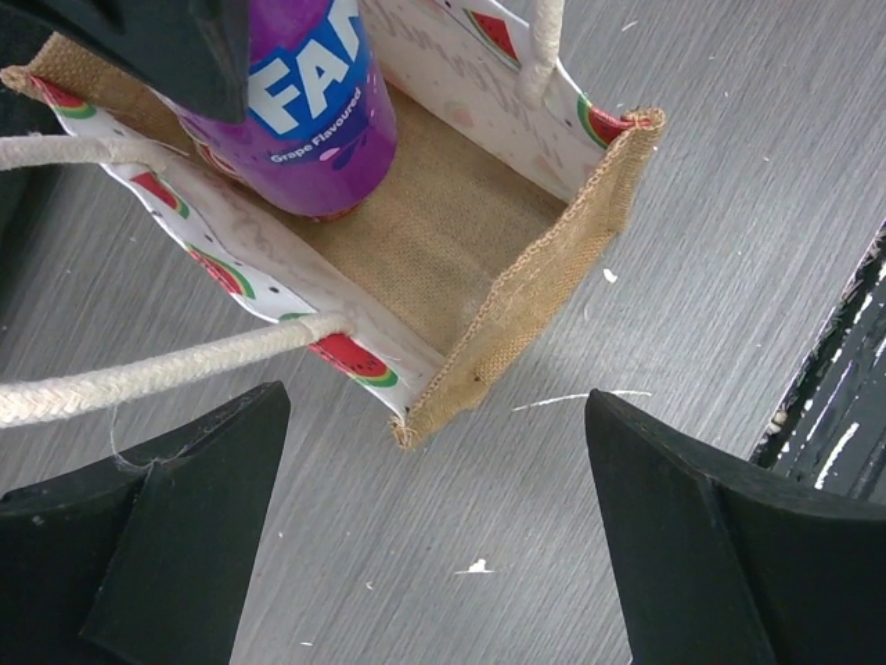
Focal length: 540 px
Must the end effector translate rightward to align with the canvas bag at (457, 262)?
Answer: Yes.
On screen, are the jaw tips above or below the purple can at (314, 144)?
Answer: Below.
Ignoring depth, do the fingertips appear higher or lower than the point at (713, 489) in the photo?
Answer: Higher.
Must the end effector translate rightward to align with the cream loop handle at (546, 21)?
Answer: Yes.
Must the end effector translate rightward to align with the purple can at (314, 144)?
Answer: No.
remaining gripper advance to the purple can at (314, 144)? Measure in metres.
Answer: 0.067 metres.
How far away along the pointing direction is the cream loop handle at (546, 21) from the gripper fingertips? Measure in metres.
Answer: 0.092 metres.
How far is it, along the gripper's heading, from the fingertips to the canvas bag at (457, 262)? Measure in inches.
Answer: 6.3 inches.
